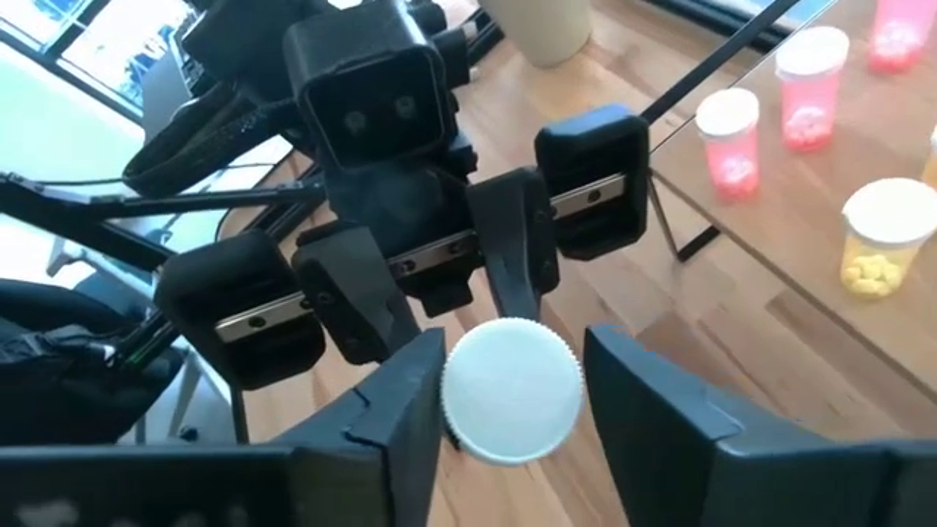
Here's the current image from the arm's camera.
Is the claim 'the yellow medicine bottle at (889, 211) is nearer the camera than the white cap at (513, 372)' false? yes
Turn the photo upside down with a half-turn. Is the yellow medicine bottle at (889, 211) then to the left or right of the white cap at (513, 372)? left
Loading items starting from the right side of the image, is the yellow medicine bottle at (889, 211) loaded before or after the white cap at (513, 372)? before
